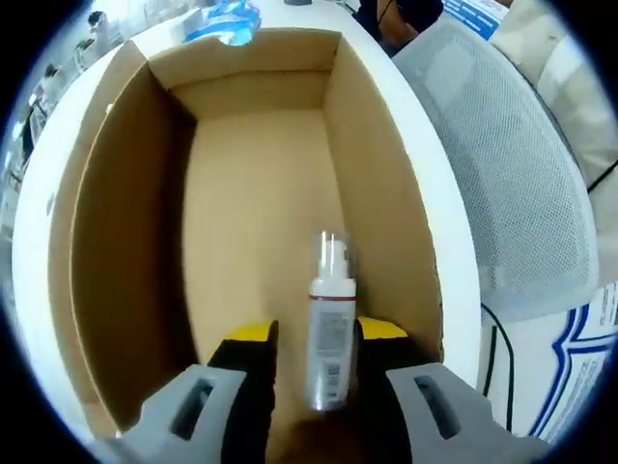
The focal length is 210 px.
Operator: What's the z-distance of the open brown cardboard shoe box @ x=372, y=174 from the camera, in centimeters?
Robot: About 10.2 centimeters from the camera.
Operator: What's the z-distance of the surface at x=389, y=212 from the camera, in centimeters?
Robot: About 9.1 centimeters from the camera.
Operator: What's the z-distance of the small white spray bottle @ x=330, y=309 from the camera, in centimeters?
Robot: About 10.3 centimeters from the camera.
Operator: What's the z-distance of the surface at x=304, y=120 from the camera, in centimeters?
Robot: About 17.3 centimeters from the camera.
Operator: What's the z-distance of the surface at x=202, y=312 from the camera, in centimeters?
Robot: About 12.0 centimeters from the camera.
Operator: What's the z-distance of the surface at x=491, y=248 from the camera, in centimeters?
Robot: About 17.5 centimeters from the camera.
